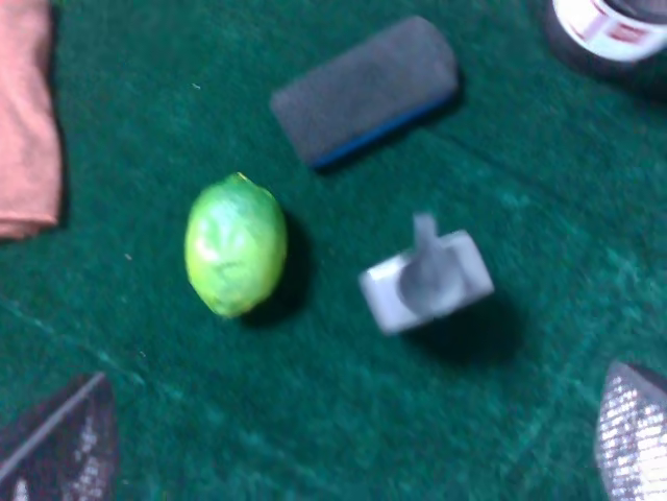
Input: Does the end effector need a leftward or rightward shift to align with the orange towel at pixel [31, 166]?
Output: Left
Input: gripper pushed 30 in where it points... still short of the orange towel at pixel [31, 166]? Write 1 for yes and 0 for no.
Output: 0
